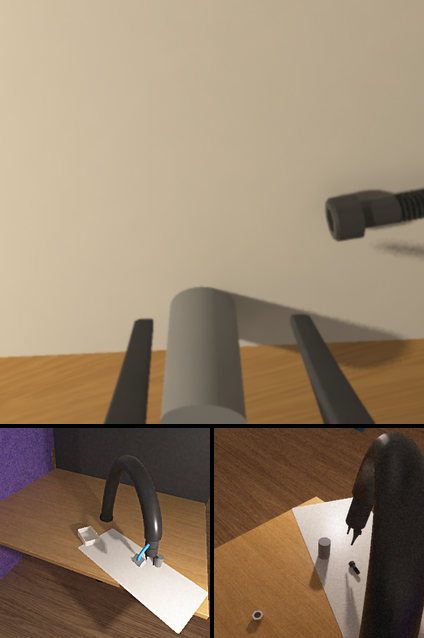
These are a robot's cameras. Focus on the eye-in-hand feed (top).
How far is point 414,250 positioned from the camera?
0.176 metres

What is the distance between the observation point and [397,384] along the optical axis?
0.259 m

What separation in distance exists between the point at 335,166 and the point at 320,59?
4.3cm

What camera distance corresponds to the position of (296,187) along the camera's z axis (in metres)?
0.152

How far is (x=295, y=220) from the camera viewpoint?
6.41 inches

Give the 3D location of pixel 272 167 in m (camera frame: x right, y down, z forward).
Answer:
(0.024, -0.018, 0.145)

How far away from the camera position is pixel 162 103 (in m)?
0.127

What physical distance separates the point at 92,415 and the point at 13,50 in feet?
0.950

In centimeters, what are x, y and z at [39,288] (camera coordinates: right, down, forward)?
(-9.6, 4.2, 18.9)

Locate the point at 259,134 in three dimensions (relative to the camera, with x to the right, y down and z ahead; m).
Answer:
(0.018, -0.030, 0.136)

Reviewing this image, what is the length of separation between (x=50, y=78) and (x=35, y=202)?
0.058 m

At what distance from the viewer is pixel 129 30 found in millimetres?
112

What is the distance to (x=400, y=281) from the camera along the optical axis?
0.189m

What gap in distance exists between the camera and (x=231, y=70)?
0.398 ft

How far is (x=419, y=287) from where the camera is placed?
0.632 ft

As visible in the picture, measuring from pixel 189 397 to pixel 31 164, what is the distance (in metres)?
0.116

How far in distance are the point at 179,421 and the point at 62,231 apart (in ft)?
0.327
